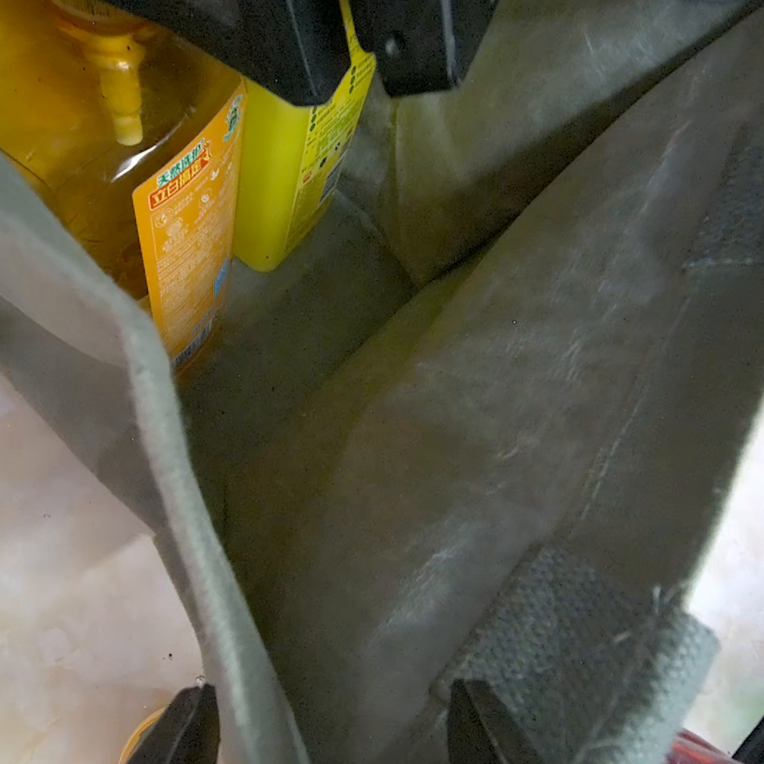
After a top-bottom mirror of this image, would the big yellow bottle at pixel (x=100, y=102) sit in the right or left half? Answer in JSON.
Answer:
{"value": "left"}
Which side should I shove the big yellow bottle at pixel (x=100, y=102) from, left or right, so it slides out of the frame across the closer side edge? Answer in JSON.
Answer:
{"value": "right"}
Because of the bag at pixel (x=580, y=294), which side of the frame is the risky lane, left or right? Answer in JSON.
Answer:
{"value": "right"}
